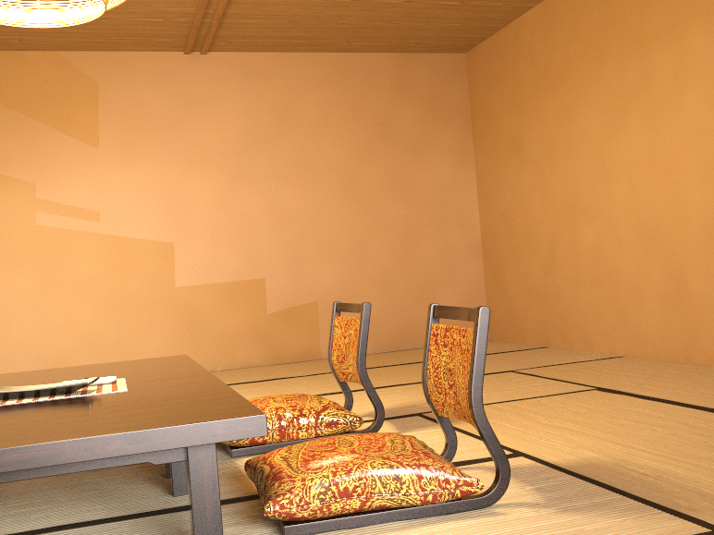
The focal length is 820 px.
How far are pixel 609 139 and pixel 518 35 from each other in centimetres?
144

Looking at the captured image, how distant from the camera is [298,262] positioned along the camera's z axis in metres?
6.61

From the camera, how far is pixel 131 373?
3.09 meters

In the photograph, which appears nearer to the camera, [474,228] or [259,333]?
[259,333]

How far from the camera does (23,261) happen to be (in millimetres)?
6015

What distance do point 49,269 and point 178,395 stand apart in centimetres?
412

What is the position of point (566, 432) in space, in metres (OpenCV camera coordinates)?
(0.79, 0.62, 3.08)

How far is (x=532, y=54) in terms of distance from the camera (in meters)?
6.03

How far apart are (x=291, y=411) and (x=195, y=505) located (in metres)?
1.27

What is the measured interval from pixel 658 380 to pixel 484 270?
300 centimetres

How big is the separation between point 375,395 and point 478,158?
13.5 feet

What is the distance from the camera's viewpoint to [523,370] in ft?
16.3

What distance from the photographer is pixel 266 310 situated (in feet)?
21.4

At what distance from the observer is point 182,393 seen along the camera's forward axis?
7.84ft

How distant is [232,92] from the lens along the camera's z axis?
650cm

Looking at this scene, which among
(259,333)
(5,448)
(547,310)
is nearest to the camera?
(5,448)

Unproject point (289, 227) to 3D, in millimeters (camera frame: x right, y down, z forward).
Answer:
(-546, -320, 6595)

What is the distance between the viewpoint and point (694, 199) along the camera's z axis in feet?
14.7

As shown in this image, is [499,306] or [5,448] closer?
[5,448]

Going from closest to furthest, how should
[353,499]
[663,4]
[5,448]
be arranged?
[5,448] → [353,499] → [663,4]

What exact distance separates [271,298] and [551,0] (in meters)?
3.06

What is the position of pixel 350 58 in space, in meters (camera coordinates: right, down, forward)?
(-0.05, -1.73, 6.79)

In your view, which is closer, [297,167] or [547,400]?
[547,400]
